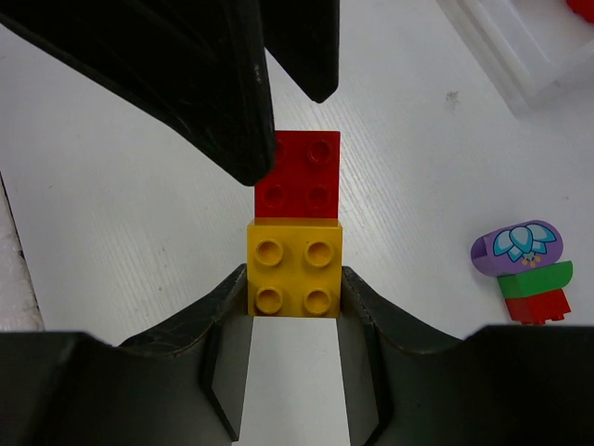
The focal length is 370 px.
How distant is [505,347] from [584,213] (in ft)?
1.261

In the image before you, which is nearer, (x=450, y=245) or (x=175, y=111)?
(x=175, y=111)

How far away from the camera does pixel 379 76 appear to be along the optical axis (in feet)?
1.207

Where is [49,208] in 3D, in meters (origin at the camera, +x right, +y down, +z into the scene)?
(-0.233, -0.012, 0.345)

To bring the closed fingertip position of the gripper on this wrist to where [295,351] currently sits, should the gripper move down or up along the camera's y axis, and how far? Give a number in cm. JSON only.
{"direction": "down", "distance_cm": 8.9}

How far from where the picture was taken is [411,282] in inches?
12.58

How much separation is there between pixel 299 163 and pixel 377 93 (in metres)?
0.265

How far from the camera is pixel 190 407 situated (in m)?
0.064

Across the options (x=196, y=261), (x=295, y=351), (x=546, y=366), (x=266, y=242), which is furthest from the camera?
(x=196, y=261)

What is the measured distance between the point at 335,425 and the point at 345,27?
38.0cm

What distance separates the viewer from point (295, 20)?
14.3 centimetres

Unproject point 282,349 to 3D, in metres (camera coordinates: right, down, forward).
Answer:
(-0.009, 0.108, 0.309)

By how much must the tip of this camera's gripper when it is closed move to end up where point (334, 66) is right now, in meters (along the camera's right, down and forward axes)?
(0.017, -0.085, 0.001)

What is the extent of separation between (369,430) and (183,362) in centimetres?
4.6

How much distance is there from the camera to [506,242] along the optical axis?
295 millimetres

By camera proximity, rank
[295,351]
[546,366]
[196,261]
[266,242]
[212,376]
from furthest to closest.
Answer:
[196,261] > [295,351] > [266,242] > [212,376] > [546,366]

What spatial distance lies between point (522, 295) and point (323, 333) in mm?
162

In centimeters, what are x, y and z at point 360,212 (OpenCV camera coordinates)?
(6.1, -0.8, 33.5)

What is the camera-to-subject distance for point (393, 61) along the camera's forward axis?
1.218ft

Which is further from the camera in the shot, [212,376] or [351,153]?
[351,153]

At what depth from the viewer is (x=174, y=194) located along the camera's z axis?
1.130 ft

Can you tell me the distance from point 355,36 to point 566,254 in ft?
0.954

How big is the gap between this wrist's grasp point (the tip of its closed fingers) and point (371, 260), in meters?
0.189

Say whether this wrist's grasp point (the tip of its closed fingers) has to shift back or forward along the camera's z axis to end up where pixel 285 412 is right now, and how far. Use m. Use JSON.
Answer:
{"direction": "forward", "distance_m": 0.148}

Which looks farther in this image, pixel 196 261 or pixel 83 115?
pixel 83 115

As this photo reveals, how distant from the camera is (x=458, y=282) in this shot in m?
0.318

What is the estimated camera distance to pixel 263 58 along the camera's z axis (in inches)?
3.38
